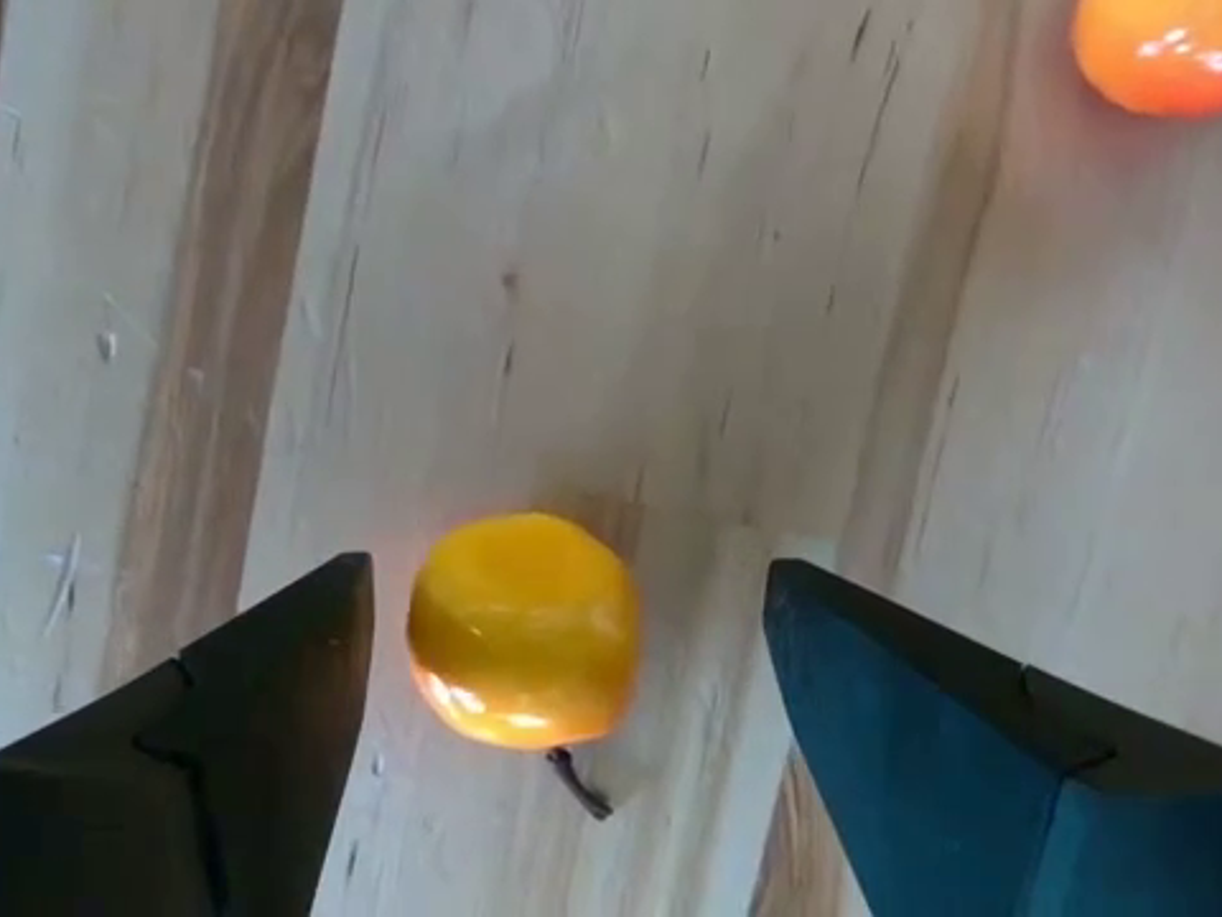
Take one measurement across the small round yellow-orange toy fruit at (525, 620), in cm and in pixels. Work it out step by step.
True span ~ 3.0 cm
Edge pixels: (501, 748), (547, 513)
Span in the image = sqrt((547 - 501)**2 + (748 - 513)**2) = 239 px
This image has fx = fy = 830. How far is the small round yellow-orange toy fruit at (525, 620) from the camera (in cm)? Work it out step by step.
Depth = focal length * true span / span in the image = 830 * 3.0 / 239 = 10.4 cm
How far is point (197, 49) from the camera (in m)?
0.113
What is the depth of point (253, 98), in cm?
11.5
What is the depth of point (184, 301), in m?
0.117
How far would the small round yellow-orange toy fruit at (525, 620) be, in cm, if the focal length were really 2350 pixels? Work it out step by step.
Depth = focal length * true span / span in the image = 2350 * 3.0 / 239 = 29.5 cm
